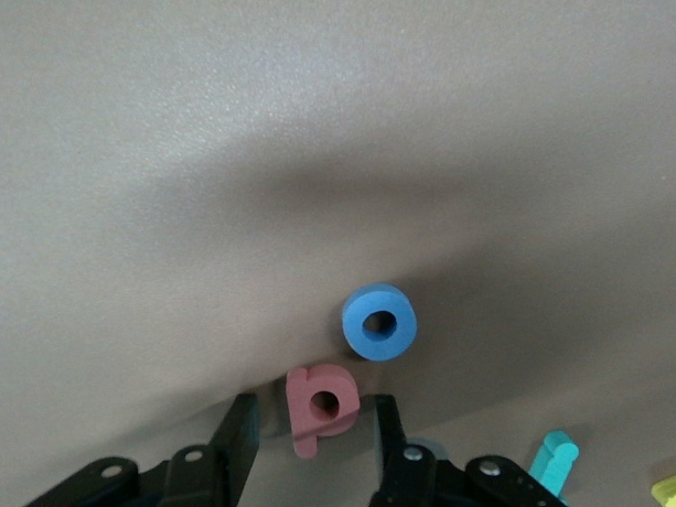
how far away is the pinkish-red letter located at <320, 403> from the camera in this shot
Use mm. Reply in plain English.
It's roughly 154 mm from the lens.
If you measured from the camera, would the spot at pixel <597, 345> or the spot at pixel <174, 99> be closer? Reply in plain English.
The spot at pixel <174, 99> is closer to the camera.
please estimate depth for the spot at pixel <63, 389>
Use mm. Reply in plain English.
150 mm.
Depth comparison between the spot at pixel <266, 401> and the spot at pixel <371, 4>: which is farther? Reply in plain English.
Probably the spot at pixel <266, 401>.
